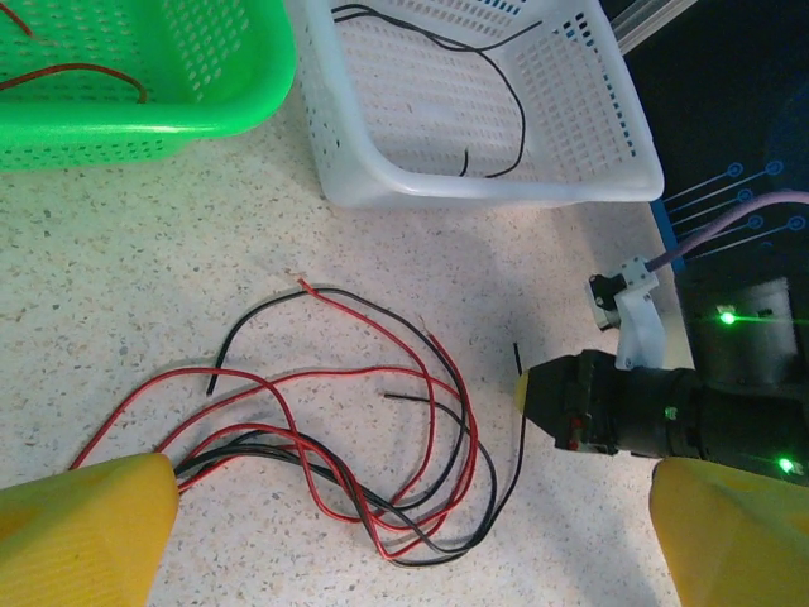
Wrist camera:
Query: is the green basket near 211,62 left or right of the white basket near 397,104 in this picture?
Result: left
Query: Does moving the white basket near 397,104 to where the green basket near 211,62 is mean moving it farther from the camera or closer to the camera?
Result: closer
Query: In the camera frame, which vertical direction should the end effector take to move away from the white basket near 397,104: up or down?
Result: down
